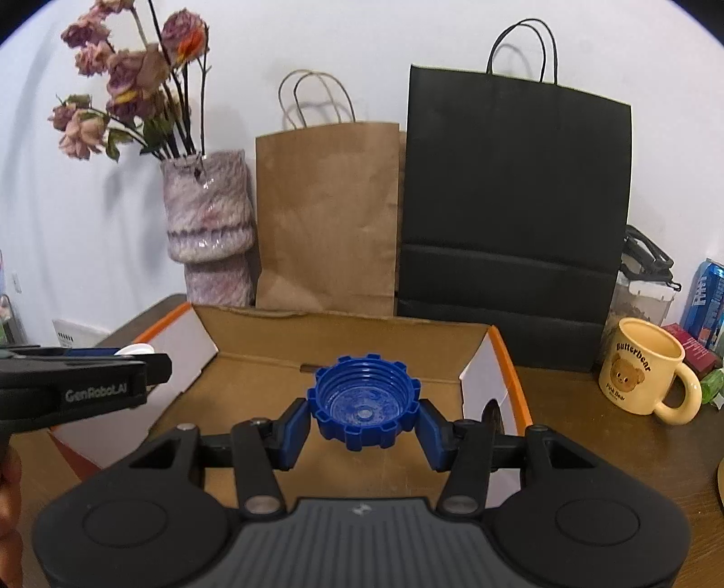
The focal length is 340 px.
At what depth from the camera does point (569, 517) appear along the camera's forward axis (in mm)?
46

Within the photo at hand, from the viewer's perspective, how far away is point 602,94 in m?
0.285

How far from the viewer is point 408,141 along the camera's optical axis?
30.5cm

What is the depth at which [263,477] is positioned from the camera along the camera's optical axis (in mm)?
67

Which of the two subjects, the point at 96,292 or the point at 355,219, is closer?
the point at 355,219

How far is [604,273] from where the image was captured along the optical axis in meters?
0.299

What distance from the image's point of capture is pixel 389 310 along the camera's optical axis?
42.1cm

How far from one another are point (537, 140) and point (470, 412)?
27.6 cm

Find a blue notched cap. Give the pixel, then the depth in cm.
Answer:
[363, 405], 14.9 cm

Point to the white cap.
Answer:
[135,349]

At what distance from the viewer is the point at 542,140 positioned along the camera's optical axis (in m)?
0.267

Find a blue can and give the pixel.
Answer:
(708, 299)

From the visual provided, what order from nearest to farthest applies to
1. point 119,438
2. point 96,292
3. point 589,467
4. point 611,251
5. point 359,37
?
point 589,467 → point 119,438 → point 611,251 → point 359,37 → point 96,292

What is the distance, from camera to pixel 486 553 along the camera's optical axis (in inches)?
1.66

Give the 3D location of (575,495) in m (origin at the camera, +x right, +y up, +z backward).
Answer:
(0.043, -0.034, -0.051)

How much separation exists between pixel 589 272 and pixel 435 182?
0.642ft

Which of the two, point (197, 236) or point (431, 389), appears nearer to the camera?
point (431, 389)

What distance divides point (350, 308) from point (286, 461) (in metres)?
0.339

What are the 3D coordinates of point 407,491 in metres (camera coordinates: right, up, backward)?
(0.032, -0.120, -0.224)

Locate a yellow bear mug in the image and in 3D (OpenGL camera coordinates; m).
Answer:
(643, 367), at (0.289, -0.041, -0.257)

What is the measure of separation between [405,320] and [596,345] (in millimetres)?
241
